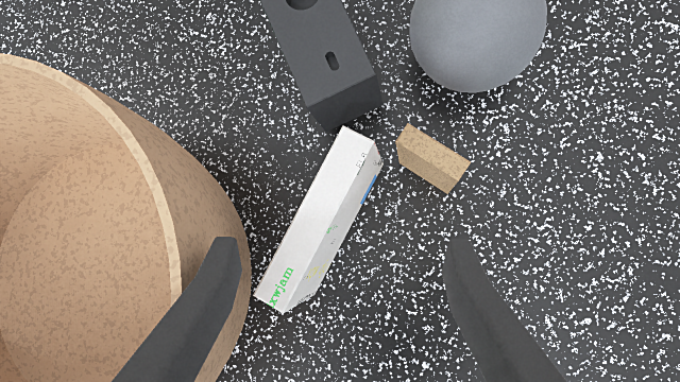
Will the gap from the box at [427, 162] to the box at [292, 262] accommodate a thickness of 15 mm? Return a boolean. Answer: False
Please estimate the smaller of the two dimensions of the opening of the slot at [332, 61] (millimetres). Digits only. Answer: 4
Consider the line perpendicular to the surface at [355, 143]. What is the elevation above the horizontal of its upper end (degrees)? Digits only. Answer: 90
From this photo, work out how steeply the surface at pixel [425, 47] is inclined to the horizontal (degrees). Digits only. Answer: 66
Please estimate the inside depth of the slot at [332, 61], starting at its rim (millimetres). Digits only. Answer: 5
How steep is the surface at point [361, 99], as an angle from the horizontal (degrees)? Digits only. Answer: 90
